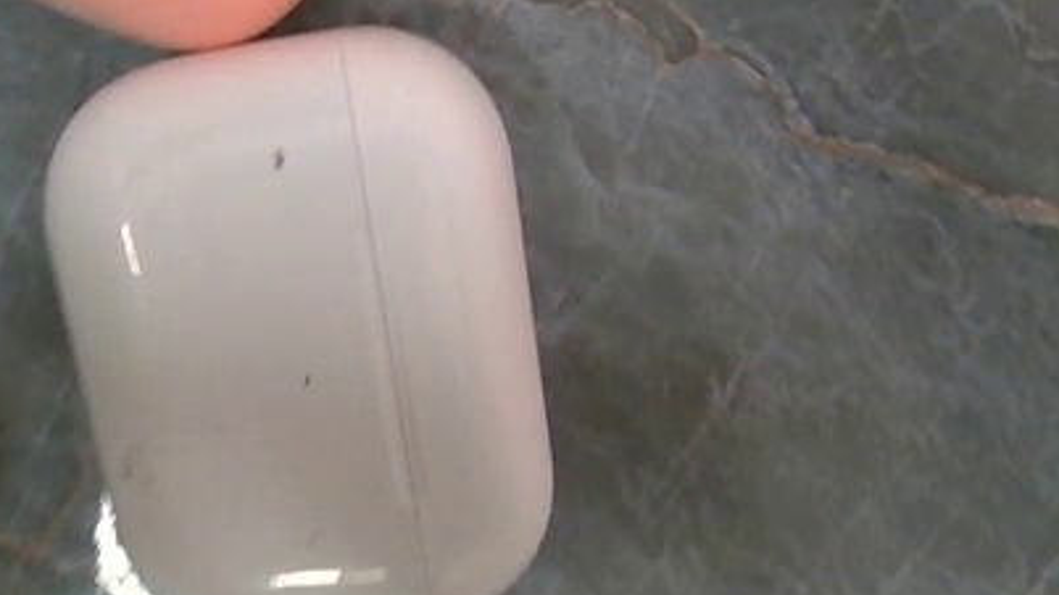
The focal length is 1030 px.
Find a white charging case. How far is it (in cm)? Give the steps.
Position in the image: (280, 219)
Edge pixels: (81, 375), (528, 301)
Size in pixels = sqrt((528 - 81)^2 + (375 - 301)^2) = 453 px
True size ≈ 4.3 cm
Depth = focal length * true size / size in pixels = 1030 * 4.3 / 453 = 9.8 cm
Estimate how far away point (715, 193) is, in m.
0.11
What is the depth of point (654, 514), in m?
0.12
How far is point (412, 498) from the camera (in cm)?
9.8
